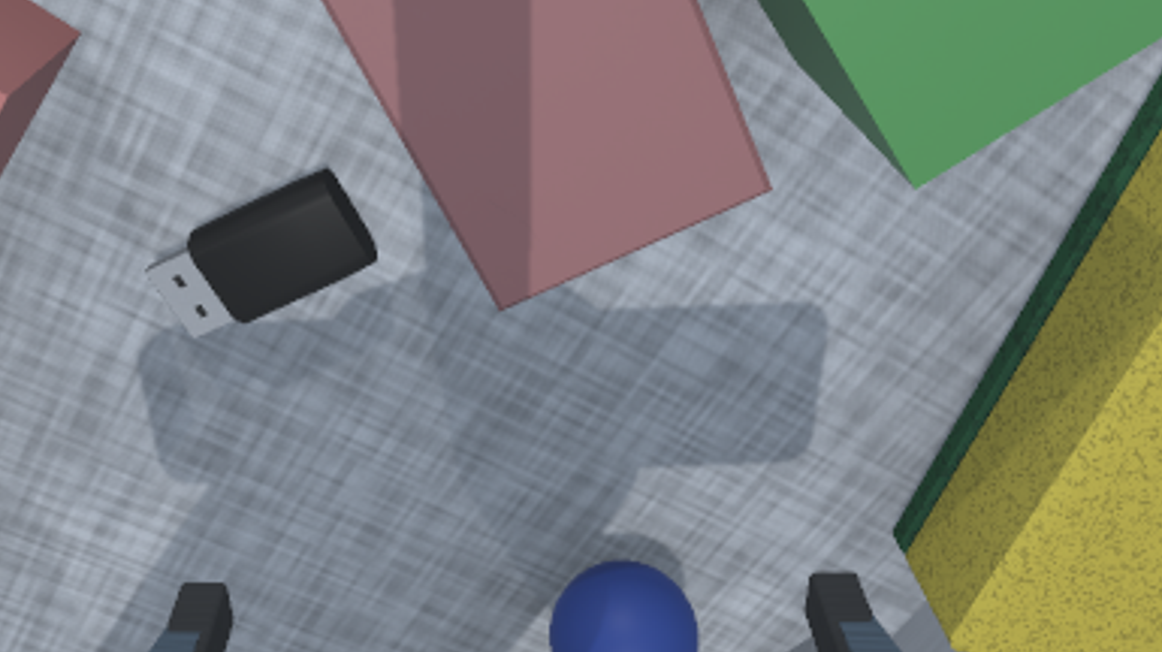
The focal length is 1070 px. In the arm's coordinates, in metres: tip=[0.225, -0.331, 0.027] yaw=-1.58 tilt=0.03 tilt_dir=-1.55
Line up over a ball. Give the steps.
Ball: at (623, 638)
Where the gripper would land: (501, 356)
Error right in the picture ≈ 0.020 m
Error up in the picture ≈ -0.045 m
Picture right, in the arm's axes = (cos(yaw), sin(yaw)) = (cos(-1.58), sin(-1.58)) = (-0.009, -1.000)
Picture up, in the arm's axes = (-sin(yaw), cos(yaw)) = (1.000, -0.009)
Move = error right × picture right + error up × picture up = 0.020 × (-0.009, -1.000) + (-0.045) × (1.000, -0.009) = (-0.045, -0.020) m
New position = tip + move = (0.225, -0.331) + (-0.045, -0.020) = (0.180, -0.351) m
Length of the move = √((-0.045)² + (-0.020)²) = 0.049 m
Lined up before the move (within 0.02 m)? 0.049 ≥ 0.02, so no
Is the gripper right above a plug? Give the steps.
Plug: at (264, 255)
Where the gripper would land: (501, 356)
Error right in the picture ≈ -0.037 m
Error up in the picture ≈ 0.027 m
Picture right, in the arm's axes = (cos(yaw), sin(yaw)) = (cos(-1.58), sin(-1.58)) = (-0.009, -1.000)
Picture up, in the arm's axes = (-sin(yaw), cos(yaw)) = (1.000, -0.009)
Move = error right × picture right + error up × picture up = -0.037 × (-0.009, -1.000) + 0.027 × (1.000, -0.009) = (0.027, 0.037) m
New position = tip + move = (0.225, -0.331) + (0.027, 0.037) = (0.252, -0.294) m
Length of the move = √(0.027² + 0.037²) = 0.046 m
Lined up (within 0.02 m)? 0.046 ≥ 0.02, so no
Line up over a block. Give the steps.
Block: at (544, 55)
Where the gripper would land: (501, 356)
Error right in the picture ≈ 0.005 m
Error up in the picture ≈ 0.067 m
Picture right, in the arm's axes = (cos(yaw), sin(yaw)) = (cos(-1.58), sin(-1.58)) = (-0.009, -1.000)
Picture up, in the arm's axes = (-sin(yaw), cos(yaw)) = (1.000, -0.009)
Move = error right × picture right + error up × picture up = 0.005 × (-0.009, -1.000) + 0.067 × (1.000, -0.009) = (0.067, -0.006) m
New position = tip + move = (0.225, -0.331) + (0.067, -0.006) = (0.292, -0.337) m
Length of the move = √(0.067² + (-0.006)²) = 0.067 m
Lined up before the move (within 0.02 m)? 0.067 ≥ 0.02, so no
